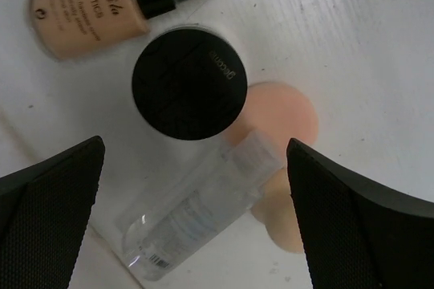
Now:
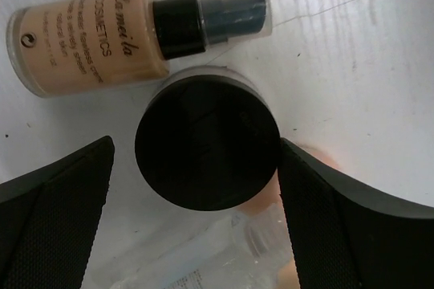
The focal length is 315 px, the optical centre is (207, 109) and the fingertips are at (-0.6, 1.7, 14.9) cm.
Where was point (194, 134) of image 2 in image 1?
[176, 73]
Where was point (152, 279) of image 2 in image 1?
[163, 208]
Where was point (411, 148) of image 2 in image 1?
[364, 74]
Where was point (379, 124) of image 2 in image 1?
[333, 56]
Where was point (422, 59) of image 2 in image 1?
out of view
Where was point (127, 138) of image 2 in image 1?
[125, 86]
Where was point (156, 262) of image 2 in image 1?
[165, 197]
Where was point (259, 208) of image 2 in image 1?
[239, 137]
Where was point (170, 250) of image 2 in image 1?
[175, 186]
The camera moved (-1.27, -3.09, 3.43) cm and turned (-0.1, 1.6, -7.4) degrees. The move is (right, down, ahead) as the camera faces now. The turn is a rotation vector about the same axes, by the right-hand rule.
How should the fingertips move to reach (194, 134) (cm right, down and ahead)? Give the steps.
Same point in image 1: (176, 73)
Lens distortion: small
With the camera's turn undone = (176, 73) rotated by (0.1, -1.6, 7.4) degrees = (172, 68)
Disparity in y = 68 − 134 = -66 px
Pixels from centre = 68 − 109 = -41 px
Depth = (focal length × move down − pixels from centre × move ahead) / disparity = (315 × (-3.09) − (-41) × 3.43) / (-66) = (-973.35 − (-140.63)) / (-66) = -832.72 / (-66) = 12.6 cm
Right of the camera = (x − centre x) × depth / focal length = (194 − 207) × 12.6 / 315 = -0.5 cm
Down from the camera = (y − centre y) × depth / focal length = (134 − 109) × 12.6 / 315 = 1.0 cm
Offset = (right, down, depth) − fingertips = (-0.5, 1.0, 12.6) − (-0.6, 1.7, 14.9) = (0.1, -0.7, -2.3) cm
Is that point where the fingertips would close? no
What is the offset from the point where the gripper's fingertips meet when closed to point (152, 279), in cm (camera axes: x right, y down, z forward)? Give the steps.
Same point in image 1: (163, 208)
Lens distortion: small
With the camera's turn undone = (163, 208) rotated by (0.1, -1.6, 7.4) degrees = (142, 201)
Disparity in y = 201 − 279 = -78 px
Pixels from centre = 201 − 109 = 92 px
Depth = (focal length × move down − pixels from centre × move ahead) / disparity = (315 × (-3.09) − 92 × 3.43) / (-78) = (-973.35 − 315.56) / (-78) = -1288.91 / (-78) = 16.5 cm
Right of the camera = (x − centre x) × depth / focal length = (152 − 207) × 16.5 / 315 = -2.9 cm
Down from the camera = (y − centre y) × depth / focal length = (279 − 109) × 16.5 / 315 = 8.9 cm
Offset = (right, down, depth) − fingertips = (-2.9, 8.9, 16.5) − (-0.6, 1.7, 14.9) = (-2.3, 7.2, 1.6) cm
Is that point where the fingertips would close? no
